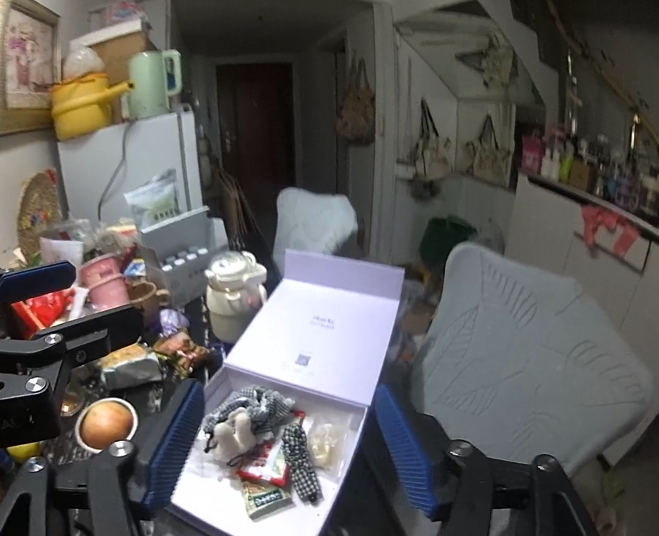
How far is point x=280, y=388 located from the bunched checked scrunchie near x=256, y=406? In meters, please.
0.067 m

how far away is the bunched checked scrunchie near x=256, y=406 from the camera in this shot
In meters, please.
0.356 m

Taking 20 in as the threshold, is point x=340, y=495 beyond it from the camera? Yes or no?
no

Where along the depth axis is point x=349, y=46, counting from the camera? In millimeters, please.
2048 mm

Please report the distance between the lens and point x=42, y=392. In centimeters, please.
5.5 cm

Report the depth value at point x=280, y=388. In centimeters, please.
41.9 cm

